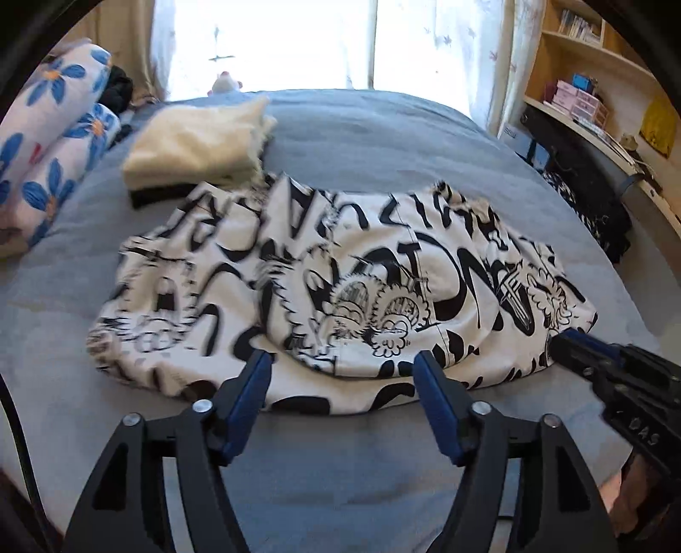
the bed at 383,140 distance to camera ... 58.7 centimetres
point 353,173 camera distance ... 45.9 centimetres
camera distance point 493,101 minus point 380,301 ... 67.7 centimetres
point 302,181 distance from viewpoint ... 42.8 centimetres
range to point 370,259 ... 28.0 centimetres
point-to-point distance point 384,315–the bed at 383,140 ... 53.6 centimetres
depth at point 539,402 ... 20.8 centimetres
distance from camera to point 384,315 ... 24.7 centimetres
